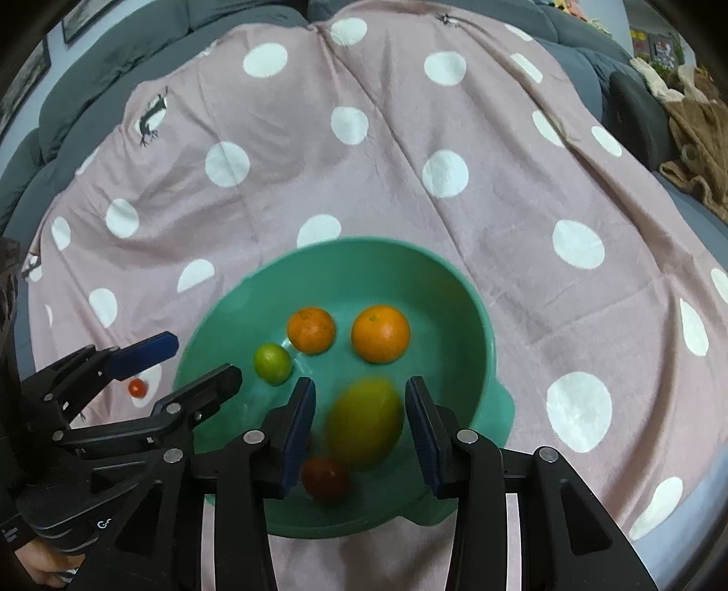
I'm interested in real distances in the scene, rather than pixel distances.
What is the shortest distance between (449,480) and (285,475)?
4.5cm

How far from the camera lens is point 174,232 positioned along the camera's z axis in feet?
1.14

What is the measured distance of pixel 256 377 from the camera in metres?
0.23

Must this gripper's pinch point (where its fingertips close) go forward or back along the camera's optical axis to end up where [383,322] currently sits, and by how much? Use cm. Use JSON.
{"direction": "forward", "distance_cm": 7.3}

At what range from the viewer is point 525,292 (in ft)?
0.81

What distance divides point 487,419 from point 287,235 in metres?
0.37

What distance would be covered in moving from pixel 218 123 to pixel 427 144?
0.30m

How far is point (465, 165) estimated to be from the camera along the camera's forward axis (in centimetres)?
31.3

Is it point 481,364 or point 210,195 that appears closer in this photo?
point 481,364

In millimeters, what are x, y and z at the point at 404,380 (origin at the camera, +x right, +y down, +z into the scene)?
(32, 53, 206)

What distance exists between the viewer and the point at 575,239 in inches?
9.58

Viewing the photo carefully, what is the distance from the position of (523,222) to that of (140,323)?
0.55 metres

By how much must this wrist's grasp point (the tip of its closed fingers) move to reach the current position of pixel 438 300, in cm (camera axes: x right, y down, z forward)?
(5.2, -4.4, 6.2)

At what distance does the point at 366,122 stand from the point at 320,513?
477mm

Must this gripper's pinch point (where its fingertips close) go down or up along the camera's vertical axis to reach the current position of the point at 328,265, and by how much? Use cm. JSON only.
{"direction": "up", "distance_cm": 7.5}

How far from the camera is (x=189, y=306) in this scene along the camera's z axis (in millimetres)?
338

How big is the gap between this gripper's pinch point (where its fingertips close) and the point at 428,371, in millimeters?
88

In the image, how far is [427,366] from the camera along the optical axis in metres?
0.20

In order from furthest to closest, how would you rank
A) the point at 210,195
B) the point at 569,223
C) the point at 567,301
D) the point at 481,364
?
1. the point at 210,195
2. the point at 569,223
3. the point at 567,301
4. the point at 481,364

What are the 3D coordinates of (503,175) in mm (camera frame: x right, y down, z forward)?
(179, -172, 292)

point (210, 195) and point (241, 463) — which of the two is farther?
point (210, 195)

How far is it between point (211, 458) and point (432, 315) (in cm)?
17.4

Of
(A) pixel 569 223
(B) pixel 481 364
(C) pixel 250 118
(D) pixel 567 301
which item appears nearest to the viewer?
(B) pixel 481 364

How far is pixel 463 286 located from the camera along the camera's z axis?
0.15 metres

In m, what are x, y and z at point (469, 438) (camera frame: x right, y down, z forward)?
(0.032, 0.038, 0.073)

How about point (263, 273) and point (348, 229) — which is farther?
point (348, 229)

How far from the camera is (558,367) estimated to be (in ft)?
0.63
